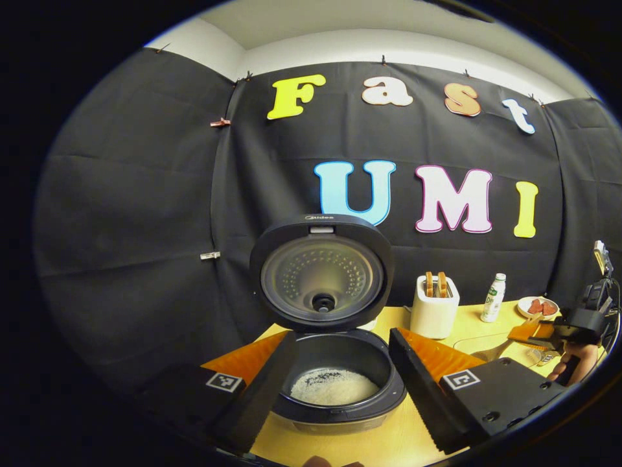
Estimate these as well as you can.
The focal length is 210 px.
At which pixel can you see the open black round rice cooker, and how far away, in centimeters?
(331,363), 36 centimeters
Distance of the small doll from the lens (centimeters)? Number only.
Small doll not found.
